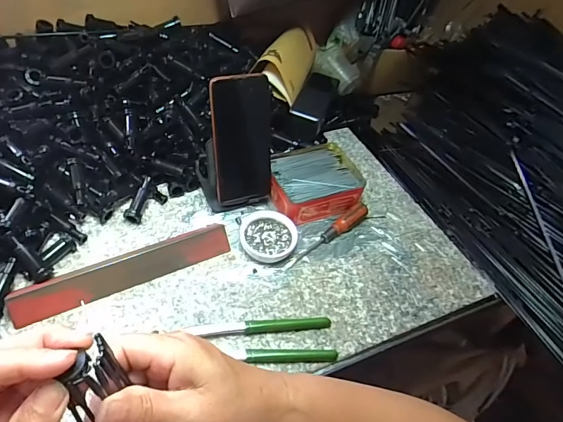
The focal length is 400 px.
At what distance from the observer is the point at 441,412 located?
341 millimetres

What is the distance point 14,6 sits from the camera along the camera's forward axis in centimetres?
56.0

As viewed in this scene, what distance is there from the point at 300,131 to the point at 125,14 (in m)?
0.357

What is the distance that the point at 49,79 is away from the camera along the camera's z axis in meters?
0.545

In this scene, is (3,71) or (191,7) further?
(191,7)

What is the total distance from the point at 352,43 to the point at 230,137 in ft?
1.061

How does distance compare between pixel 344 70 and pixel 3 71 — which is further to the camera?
pixel 344 70

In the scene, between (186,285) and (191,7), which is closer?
(186,285)

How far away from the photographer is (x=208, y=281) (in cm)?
48.8

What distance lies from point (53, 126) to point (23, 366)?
452 millimetres

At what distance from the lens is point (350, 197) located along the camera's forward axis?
580 mm

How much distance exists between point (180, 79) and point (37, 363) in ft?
1.734

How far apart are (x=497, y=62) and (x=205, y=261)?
0.572 m

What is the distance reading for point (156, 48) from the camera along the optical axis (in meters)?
0.625

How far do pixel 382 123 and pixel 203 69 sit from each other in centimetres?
35.6

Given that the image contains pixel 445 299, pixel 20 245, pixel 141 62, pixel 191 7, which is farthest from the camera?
pixel 191 7

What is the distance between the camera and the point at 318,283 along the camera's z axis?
1.684 feet

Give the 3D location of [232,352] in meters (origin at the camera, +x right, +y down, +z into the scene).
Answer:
(-0.056, 0.155, 0.433)

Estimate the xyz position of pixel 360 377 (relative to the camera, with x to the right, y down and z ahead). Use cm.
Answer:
(18.3, 40.1, 99.2)

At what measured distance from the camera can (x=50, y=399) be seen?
19.0 centimetres

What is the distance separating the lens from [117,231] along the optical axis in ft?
1.696

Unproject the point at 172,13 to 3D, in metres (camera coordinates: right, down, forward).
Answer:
(-0.195, -0.348, 0.681)

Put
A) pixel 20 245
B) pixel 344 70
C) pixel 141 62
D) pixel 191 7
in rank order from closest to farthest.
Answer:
pixel 20 245 → pixel 141 62 → pixel 191 7 → pixel 344 70
